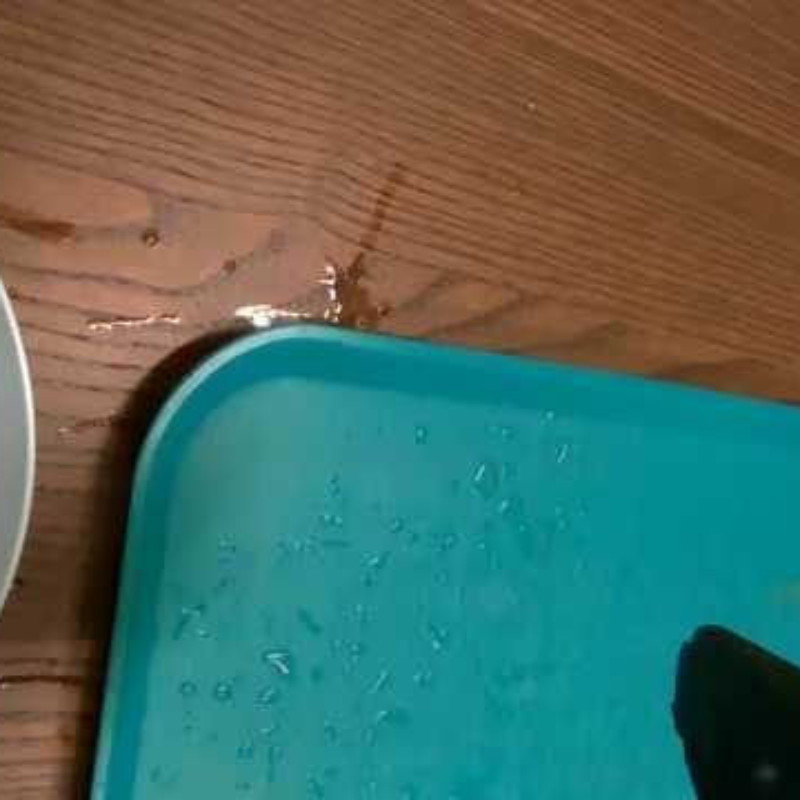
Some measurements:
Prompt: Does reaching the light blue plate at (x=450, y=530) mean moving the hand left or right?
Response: right

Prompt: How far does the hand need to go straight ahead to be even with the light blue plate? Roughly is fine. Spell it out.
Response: one hundred thirty-one millimetres

